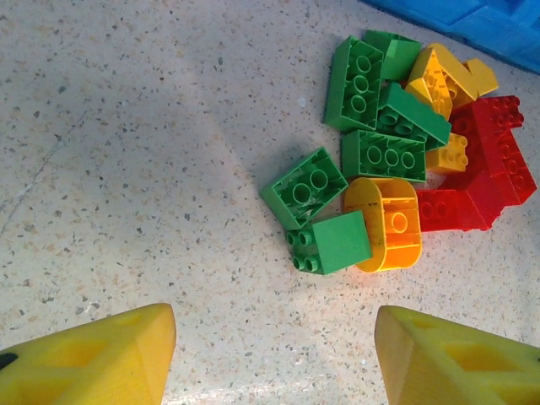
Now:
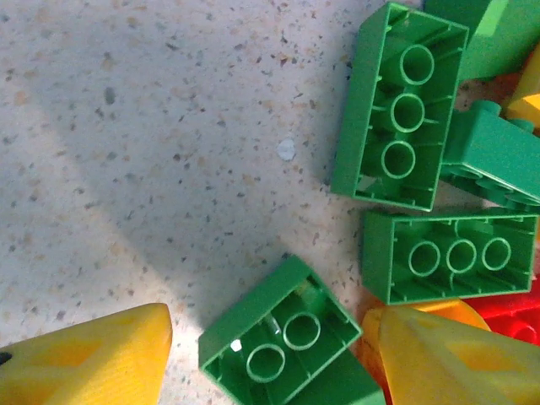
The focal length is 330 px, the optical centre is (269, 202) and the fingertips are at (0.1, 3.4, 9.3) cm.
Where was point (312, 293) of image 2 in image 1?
[323, 160]
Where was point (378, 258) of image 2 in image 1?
[351, 152]
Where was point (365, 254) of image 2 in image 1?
[343, 159]
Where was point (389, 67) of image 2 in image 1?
[351, 64]
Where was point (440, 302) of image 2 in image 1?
[384, 177]
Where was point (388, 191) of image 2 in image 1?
[355, 118]
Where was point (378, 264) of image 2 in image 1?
[352, 155]
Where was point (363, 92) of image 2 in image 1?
[340, 73]
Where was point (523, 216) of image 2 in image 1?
[418, 142]
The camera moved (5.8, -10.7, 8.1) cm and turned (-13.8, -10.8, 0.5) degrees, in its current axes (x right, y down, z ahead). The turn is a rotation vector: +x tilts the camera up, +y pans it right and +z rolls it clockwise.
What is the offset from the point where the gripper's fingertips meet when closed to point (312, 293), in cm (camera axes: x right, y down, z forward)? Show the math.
Same point in image 1: (323, 160)
Lens distortion: small
Without the rotation = (323, 160) rotated by (13.8, 10.8, -0.5) degrees = (395, 69)
Disparity in y = 69 - 293 = -224 px
Pixels from centre = 69 - 202 = -133 px
Depth = (focal length * move down - pixels from centre * move ahead) / disparity = (330 * (-10.7) - (-133) * 8.1) / (-224) = (-3531 - (-1077.3)) / (-224) = -2453.7 / (-224) = 11.0 cm
Right of the camera = (x - centre x) * depth / focal length = (312 - 269) * 11.0 / 330 = 1.4 cm
Down from the camera = (y - centre y) * depth / focal length = (293 - 202) * 11.0 / 330 = 3.0 cm
Offset = (right, down, depth) - fingertips = (1.4, 3.0, 11.0) - (0.1, 3.4, 9.3) = (1.3, -0.4, 1.7) cm
Would the fingertips close on that exact spot? no
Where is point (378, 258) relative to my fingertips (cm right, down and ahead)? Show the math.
Same point in image 1: (351, 152)
Lens distortion: small
Without the rotation = (351, 152) rotated by (13.8, 10.8, -0.5) degrees = (430, 57)
Disparity in y = 57 - 258 = -201 px
Pixels from centre = 57 - 202 = -145 px
Depth = (focal length * move down - pixels from centre * move ahead) / disparity = (330 * (-10.7) - (-145) * 8.1) / (-201) = (-3531 - (-1174.5)) / (-201) = -2356.5 / (-201) = 11.7 cm
Right of the camera = (x - centre x) * depth / focal length = (378 - 269) * 11.7 / 330 = 3.9 cm
Down from the camera = (y - centre y) * depth / focal length = (258 - 202) * 11.7 / 330 = 2.0 cm
Offset = (right, down, depth) - fingertips = (3.9, 2.0, 11.7) - (0.1, 3.4, 9.3) = (3.8, -1.4, 2.4) cm
Would the fingertips close on that exact spot? no
